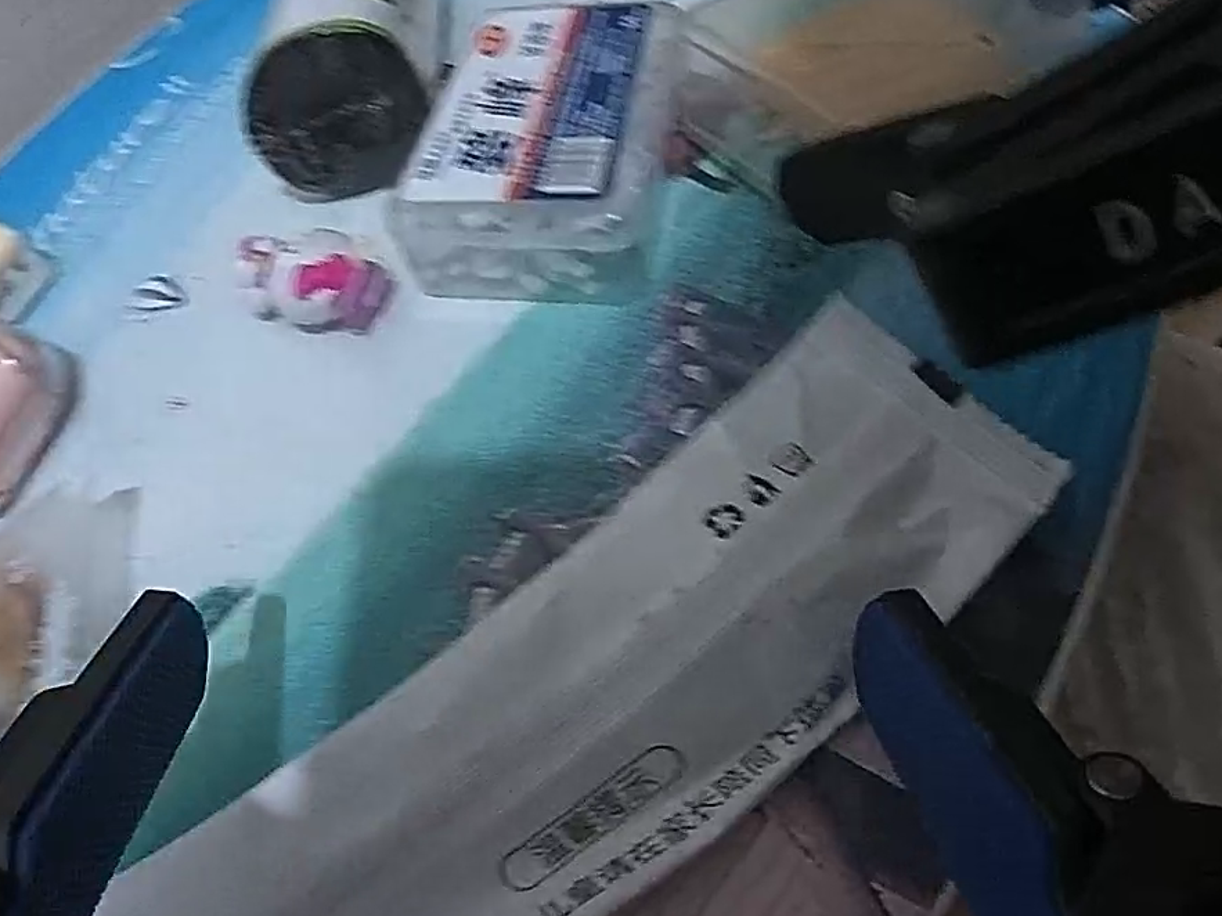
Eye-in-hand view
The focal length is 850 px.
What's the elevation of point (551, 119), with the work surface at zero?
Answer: Approximately 2.5 centimeters
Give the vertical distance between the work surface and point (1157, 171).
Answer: Approximately 7.8 centimeters
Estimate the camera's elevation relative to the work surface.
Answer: Approximately 13.2 centimeters
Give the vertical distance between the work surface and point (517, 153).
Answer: Approximately 2.5 centimeters
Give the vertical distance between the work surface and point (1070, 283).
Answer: Approximately 6.5 centimeters
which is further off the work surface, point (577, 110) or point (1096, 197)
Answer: Point (1096, 197)
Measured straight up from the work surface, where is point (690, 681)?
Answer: Approximately 0.0 centimeters
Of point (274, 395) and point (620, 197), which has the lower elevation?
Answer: Point (274, 395)
